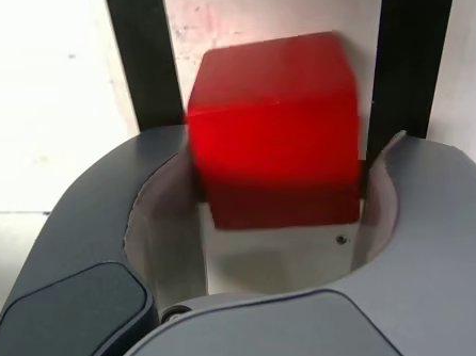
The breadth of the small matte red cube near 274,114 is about 0.038 meters.
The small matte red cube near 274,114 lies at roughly 0.094 meters from the camera.
